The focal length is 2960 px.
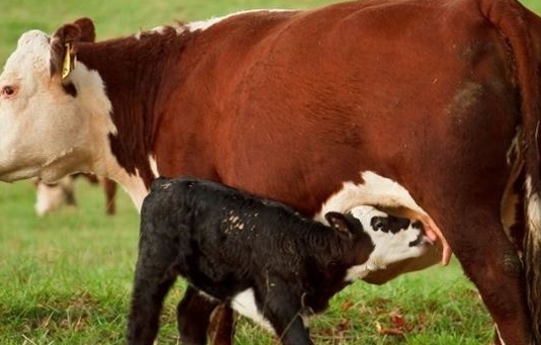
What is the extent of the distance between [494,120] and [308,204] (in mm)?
1738

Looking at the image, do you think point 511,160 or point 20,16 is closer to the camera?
point 511,160

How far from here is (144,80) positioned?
17344 millimetres

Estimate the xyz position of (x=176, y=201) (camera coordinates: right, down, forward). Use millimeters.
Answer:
(-479, 149, 15071)

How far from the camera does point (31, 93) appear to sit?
17.2 metres

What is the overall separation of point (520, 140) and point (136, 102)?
153 inches

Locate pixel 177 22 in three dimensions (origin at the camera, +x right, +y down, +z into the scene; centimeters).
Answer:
(-56, -90, 1770)

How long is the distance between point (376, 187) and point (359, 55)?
0.67 m

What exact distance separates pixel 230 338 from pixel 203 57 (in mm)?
1618

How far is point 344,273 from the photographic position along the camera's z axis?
597 inches

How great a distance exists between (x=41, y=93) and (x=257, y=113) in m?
2.27

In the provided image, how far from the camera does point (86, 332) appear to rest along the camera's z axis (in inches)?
708

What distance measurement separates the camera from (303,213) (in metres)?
15.4

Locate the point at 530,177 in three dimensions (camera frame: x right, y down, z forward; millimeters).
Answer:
(1216, 24, 13835)

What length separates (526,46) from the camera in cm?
1396

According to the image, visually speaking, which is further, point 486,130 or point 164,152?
point 164,152

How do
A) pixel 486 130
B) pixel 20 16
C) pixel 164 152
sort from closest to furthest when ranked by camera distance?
pixel 486 130 < pixel 164 152 < pixel 20 16

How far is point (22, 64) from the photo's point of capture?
17220 mm

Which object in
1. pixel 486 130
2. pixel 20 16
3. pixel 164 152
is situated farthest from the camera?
pixel 20 16

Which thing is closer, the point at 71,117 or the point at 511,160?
the point at 511,160

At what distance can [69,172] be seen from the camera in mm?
17938

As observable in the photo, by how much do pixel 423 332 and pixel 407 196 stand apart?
4.33 m

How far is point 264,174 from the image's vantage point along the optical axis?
1536 centimetres
